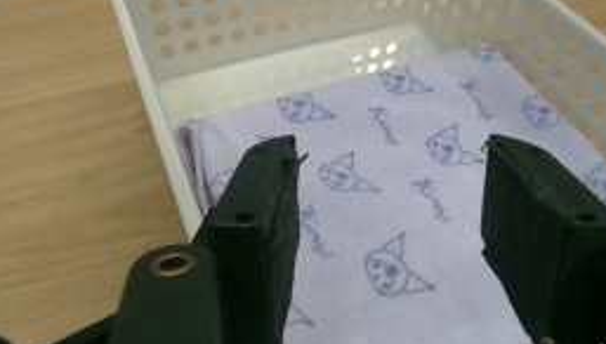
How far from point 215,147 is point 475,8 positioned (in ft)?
0.60

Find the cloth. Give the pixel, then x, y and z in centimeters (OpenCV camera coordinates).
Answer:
(394,114), at (5.0, -3.1, 27.2)

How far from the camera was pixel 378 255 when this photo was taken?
0.720ft

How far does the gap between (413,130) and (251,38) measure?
0.425 feet

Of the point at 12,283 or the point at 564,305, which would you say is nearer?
the point at 564,305

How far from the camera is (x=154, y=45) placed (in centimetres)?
30.7

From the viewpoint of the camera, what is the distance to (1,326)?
0.756 ft

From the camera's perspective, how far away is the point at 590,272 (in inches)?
2.79

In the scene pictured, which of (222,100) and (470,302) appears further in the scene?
(222,100)

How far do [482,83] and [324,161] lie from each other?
0.11 metres

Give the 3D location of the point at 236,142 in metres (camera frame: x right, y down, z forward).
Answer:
(-0.032, -0.015, 0.255)

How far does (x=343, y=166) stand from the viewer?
0.25m

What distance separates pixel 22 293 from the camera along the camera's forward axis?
0.24 m

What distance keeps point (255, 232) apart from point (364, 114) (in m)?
0.20

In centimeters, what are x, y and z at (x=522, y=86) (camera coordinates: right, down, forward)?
(12.5, -4.9, 28.2)

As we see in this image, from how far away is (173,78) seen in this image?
32.7cm

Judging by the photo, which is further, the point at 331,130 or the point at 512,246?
the point at 331,130

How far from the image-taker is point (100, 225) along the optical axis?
0.862 ft
